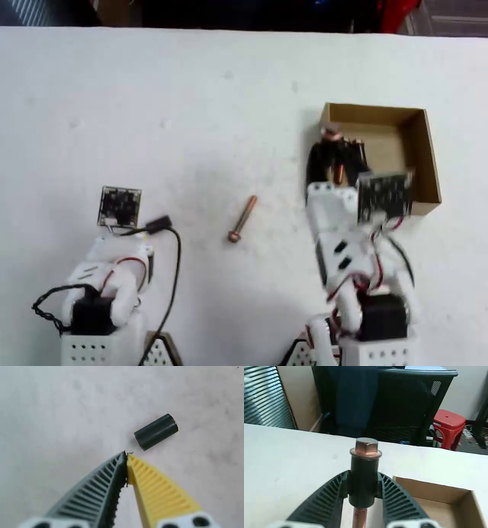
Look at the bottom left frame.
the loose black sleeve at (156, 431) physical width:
0.018 m
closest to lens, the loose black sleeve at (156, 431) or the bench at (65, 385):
the loose black sleeve
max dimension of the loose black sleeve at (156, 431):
0.037 m
